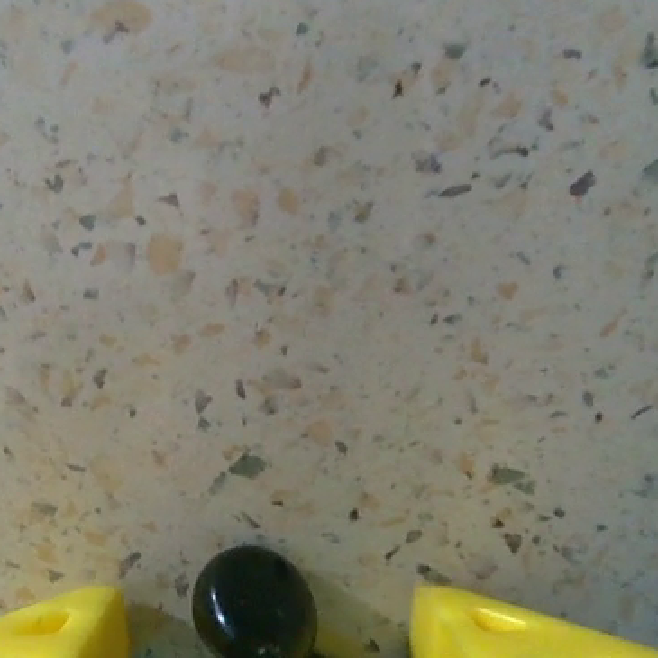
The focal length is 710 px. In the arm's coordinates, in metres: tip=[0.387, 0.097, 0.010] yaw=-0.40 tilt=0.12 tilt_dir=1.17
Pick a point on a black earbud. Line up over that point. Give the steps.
Black earbud: pixel (253, 604)
Going straight down, the gripper lands at: (263, 617)
Gap right in the picture: about -0.002 m
Gap up in the picture: about 0.009 m
Picture right, in the arm's axes = (cos(yaw), sin(yaw)) = (cos(-0.40), sin(-0.40)) = (0.921, -0.389)
Picture up, in the arm's axes = (-sin(yaw), cos(yaw)) = (0.389, 0.921)
Move = gap right * picture right + gap up * picture up = -0.002 * (0.921, -0.389) + 0.009 * (0.389, 0.921) = (0.002, 0.009) m
New position = tip + move = (0.387, 0.097) + (0.002, 0.009) = (0.389, 0.106) m
Length of the move = sqrt(0.002^2 + 0.009^2) = 0.009 m
Lined up before moving (within 0.02 m)? 0.009 < 0.02, so yes
